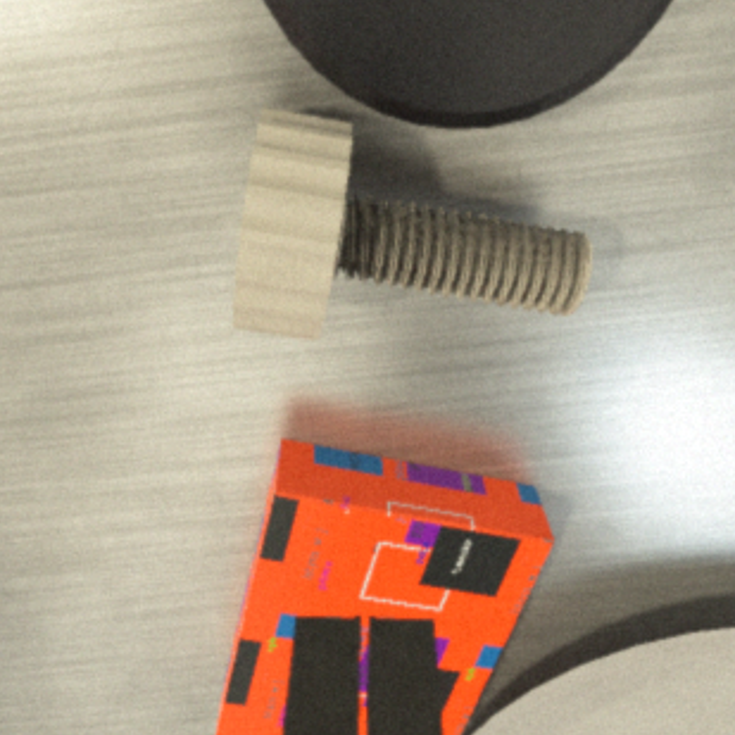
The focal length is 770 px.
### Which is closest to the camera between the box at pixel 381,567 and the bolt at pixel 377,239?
the bolt

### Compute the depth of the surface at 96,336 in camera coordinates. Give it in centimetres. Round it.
~21 centimetres

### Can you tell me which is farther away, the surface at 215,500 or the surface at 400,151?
the surface at 215,500

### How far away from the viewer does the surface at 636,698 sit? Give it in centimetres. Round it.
~28 centimetres

